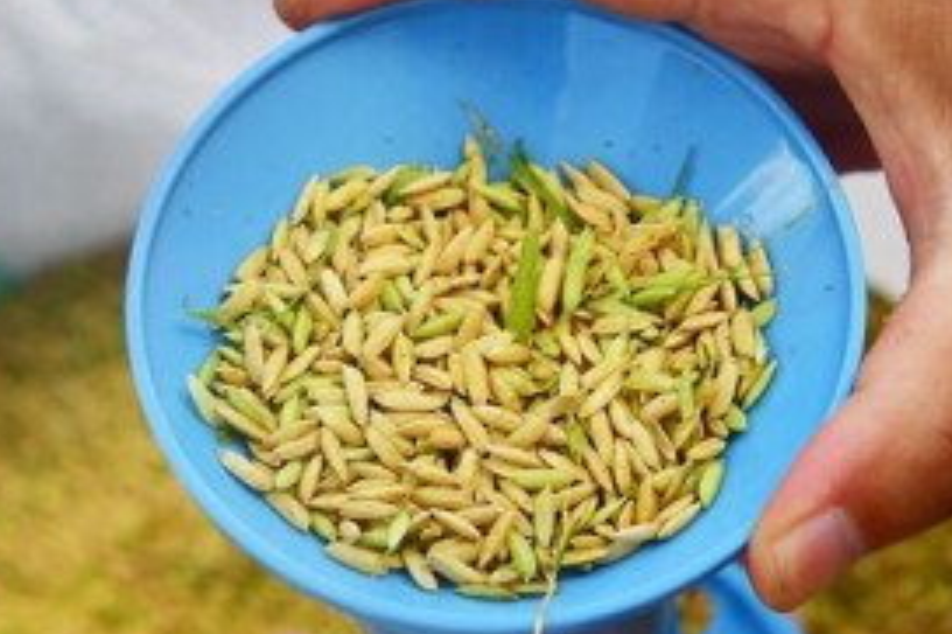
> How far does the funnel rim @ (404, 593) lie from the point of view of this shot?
43.9 centimetres.
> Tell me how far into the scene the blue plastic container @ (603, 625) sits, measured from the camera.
45.8 centimetres.
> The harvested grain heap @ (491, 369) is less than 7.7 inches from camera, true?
No.
